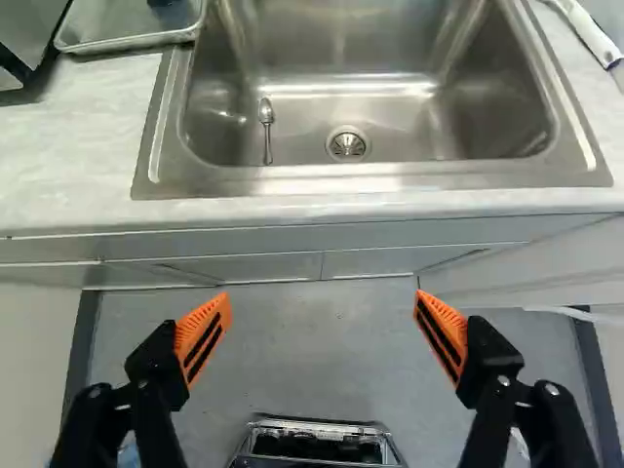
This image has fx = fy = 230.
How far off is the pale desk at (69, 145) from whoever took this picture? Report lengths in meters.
Approximately 0.305 m.
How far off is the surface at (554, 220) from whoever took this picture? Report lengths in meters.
Approximately 0.342 m.
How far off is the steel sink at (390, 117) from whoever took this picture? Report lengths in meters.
Approximately 0.581 m.
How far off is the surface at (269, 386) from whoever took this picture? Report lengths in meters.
Approximately 1.001 m.
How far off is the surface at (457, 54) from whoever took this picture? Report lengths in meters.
Approximately 0.511 m.
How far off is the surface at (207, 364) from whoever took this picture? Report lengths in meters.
Approximately 1.013 m.
